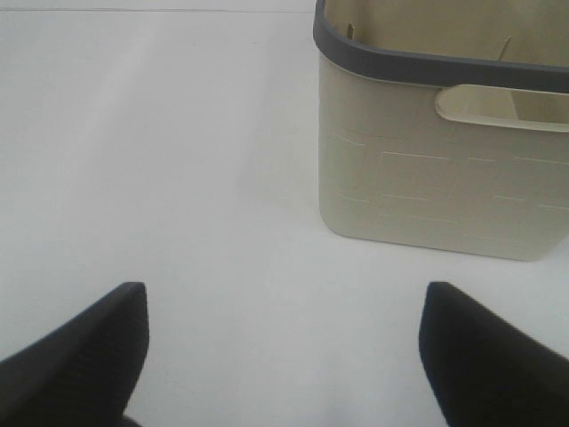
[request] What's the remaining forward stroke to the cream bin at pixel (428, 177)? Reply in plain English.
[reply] Looking down the gripper's axis, the fingertips are behind the cream bin at pixel (428, 177) by 20.6 cm.
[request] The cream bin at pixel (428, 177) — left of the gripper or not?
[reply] No.
